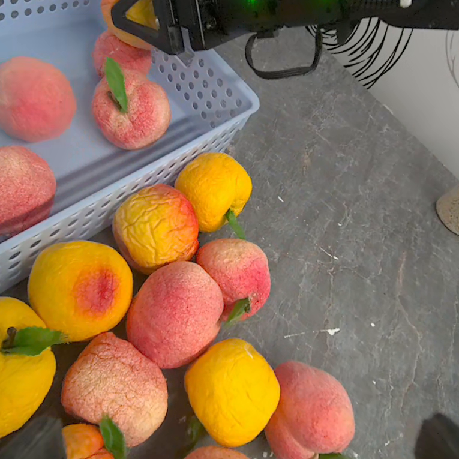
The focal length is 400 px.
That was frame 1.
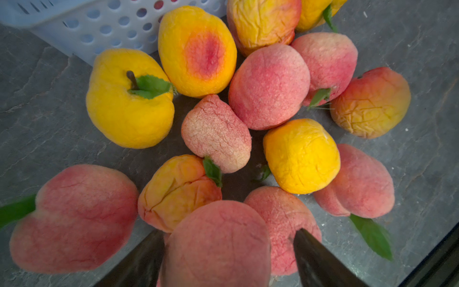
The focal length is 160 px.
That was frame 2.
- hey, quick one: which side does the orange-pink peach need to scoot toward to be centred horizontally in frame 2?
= left
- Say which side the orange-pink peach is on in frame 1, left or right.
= left
